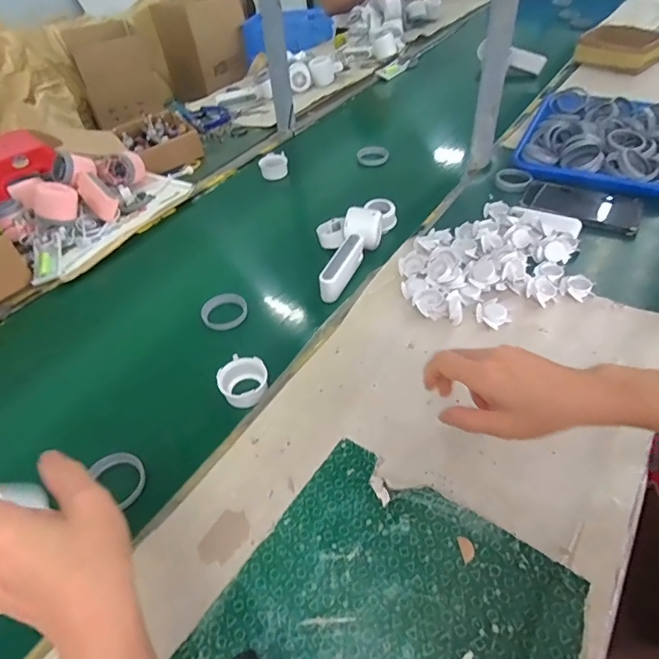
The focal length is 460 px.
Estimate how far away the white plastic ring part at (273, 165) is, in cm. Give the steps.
Edge pixels: (258, 166), (288, 166)
True size ≈ 5.6 cm
Apparent size = 288 - 258 = 30 px
Depth = focal length · true size / apparent size = 460 · 5.6 / 30 = 85.9 cm
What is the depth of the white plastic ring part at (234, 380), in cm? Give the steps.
Edge pixels: (235, 354), (235, 408)
True size ≈ 6.0 cm
Apparent size = 408 - 354 = 54 px
Depth = focal length · true size / apparent size = 460 · 6.0 / 54 = 51.1 cm
